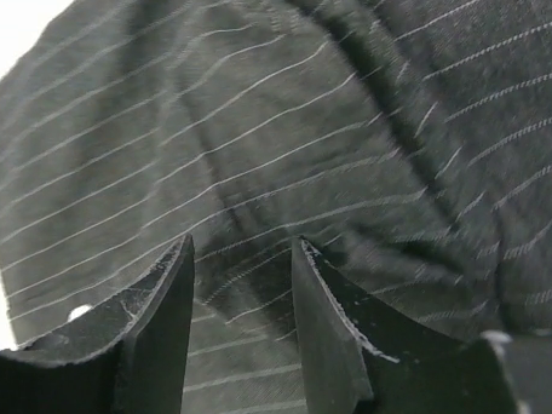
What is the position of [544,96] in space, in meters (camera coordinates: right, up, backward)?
(0.069, 0.029, -0.125)

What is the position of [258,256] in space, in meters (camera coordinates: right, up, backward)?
(-0.006, -0.016, -0.156)

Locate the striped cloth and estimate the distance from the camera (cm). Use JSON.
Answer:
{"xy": [408, 78], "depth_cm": 13.4}

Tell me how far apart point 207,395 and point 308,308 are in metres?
0.084

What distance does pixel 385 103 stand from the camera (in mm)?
137

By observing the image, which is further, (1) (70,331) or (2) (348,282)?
(2) (348,282)

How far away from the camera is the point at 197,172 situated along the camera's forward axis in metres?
0.163

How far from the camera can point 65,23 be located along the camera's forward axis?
0.188 m

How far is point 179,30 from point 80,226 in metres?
0.089

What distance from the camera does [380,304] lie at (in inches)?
3.79

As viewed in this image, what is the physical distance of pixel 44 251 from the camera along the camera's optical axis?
19.7 cm

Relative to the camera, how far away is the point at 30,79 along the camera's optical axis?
0.645 feet

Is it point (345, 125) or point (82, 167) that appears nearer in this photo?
point (345, 125)

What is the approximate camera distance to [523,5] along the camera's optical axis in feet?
0.407

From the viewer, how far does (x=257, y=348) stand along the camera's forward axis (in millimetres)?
168

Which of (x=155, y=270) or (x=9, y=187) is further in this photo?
(x=9, y=187)

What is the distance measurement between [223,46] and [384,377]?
0.428ft

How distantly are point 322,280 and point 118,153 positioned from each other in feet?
0.362
